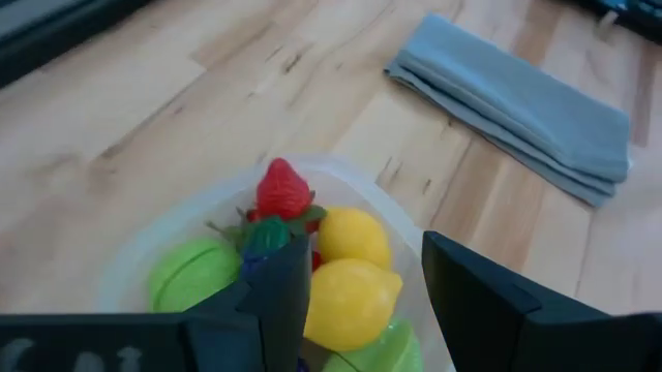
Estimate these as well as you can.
Which of the yellow lemon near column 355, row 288 or the red strawberry near column 283, row 191 survives longer if the picture is cropped upward from its bottom? Answer: the red strawberry
Compared with the right side of the image, does the left side show less or more of the grey cloth near column 562, row 132? Answer: less
